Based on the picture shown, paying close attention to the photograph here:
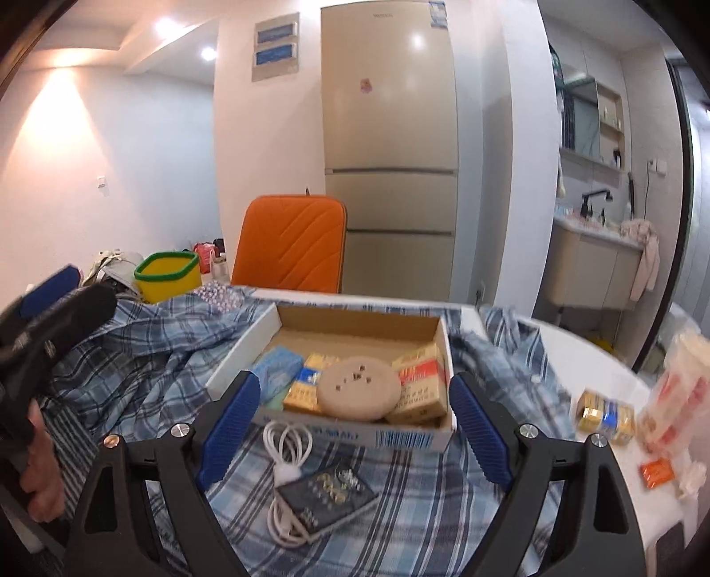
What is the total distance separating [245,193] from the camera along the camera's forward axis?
1.59 metres

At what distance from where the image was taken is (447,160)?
0.90 metres

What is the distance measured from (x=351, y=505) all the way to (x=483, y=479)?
11.7cm

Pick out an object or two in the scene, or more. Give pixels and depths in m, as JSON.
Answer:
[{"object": "cardboard box", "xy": [355, 437], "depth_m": 0.219}]

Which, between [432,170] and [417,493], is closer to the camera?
[417,493]

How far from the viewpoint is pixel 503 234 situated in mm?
1065

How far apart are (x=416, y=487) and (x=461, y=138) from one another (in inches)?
63.56

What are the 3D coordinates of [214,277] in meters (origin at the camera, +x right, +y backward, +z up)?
(-1.401, -2.481, 0.217)

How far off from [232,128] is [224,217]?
635 millimetres

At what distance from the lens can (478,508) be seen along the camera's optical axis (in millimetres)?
151

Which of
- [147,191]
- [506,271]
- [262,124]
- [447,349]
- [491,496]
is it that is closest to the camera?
[491,496]

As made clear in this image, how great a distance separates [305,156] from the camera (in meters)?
1.43

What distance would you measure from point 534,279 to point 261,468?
1320mm

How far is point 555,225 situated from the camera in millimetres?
1045

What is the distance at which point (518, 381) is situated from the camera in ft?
0.82

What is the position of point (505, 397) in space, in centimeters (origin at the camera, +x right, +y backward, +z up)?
(14.9, -22.7, -9.7)

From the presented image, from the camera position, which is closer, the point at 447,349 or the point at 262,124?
the point at 447,349

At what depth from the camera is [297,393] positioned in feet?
0.86
